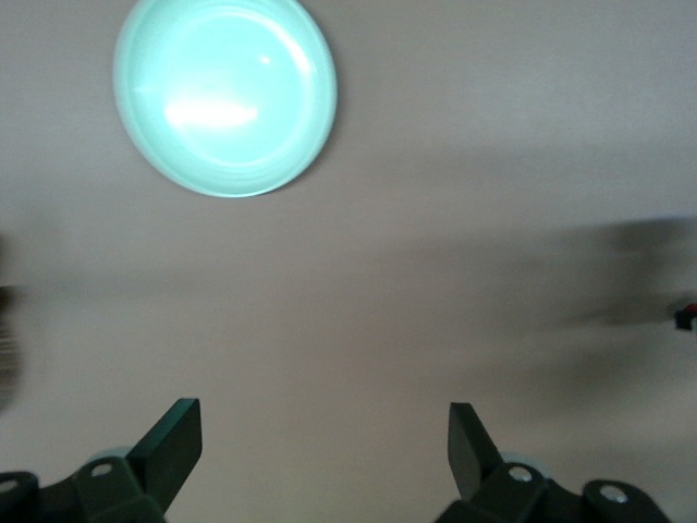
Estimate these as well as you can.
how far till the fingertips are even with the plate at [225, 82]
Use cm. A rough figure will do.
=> around 27 centimetres
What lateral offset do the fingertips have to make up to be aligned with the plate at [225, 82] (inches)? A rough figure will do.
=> left 4 inches
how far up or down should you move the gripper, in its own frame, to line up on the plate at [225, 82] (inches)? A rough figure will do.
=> up 9 inches
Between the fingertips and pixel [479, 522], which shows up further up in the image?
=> the fingertips
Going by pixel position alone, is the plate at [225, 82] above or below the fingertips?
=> above
